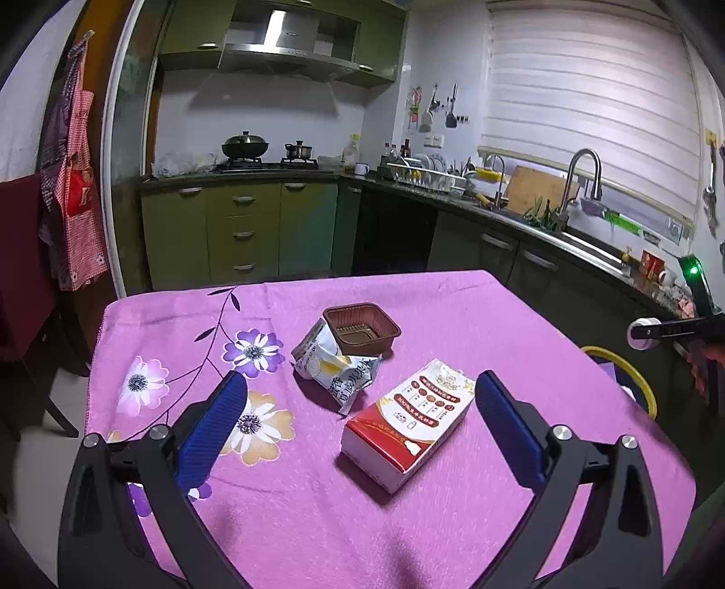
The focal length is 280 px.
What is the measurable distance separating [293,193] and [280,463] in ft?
5.555

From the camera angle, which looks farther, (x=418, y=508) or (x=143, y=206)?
(x=143, y=206)

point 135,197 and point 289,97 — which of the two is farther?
point 289,97

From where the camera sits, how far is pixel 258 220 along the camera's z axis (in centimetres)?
159.9

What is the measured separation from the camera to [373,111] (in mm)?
2015

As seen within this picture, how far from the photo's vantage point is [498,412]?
0.282 ft

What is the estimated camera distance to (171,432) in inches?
2.48

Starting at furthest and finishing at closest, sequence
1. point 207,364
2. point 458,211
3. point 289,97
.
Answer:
point 289,97
point 458,211
point 207,364

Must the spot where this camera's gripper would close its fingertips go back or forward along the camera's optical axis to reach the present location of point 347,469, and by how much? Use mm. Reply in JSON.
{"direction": "forward", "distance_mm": 39}

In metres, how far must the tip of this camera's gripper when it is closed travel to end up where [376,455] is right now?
0.067

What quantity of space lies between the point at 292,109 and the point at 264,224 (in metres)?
1.032

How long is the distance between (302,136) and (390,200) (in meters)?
1.173

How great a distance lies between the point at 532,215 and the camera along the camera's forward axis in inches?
44.01

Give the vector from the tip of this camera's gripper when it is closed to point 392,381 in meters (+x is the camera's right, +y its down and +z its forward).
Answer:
(0.031, 0.046, 0.124)

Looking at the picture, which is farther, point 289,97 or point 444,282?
point 289,97

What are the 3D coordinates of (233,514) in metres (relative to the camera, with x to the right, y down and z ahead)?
(-0.079, 0.137, 0.121)

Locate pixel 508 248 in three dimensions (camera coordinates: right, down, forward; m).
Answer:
(0.514, -0.166, 0.860)

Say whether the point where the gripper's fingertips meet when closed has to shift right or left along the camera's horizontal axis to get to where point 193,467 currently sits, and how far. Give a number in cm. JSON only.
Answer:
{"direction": "left", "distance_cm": 4.9}

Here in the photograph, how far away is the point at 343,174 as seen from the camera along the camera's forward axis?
1.751 m

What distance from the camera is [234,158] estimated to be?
1.539 meters

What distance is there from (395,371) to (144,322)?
290mm

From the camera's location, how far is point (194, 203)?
132.9 cm

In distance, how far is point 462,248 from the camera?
1049 millimetres

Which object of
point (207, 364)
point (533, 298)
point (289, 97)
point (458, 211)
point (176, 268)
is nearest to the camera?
point (207, 364)

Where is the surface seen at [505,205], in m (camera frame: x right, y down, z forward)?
(0.781, -0.487, 1.291)

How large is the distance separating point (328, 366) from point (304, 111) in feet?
7.500

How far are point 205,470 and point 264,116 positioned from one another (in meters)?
2.283
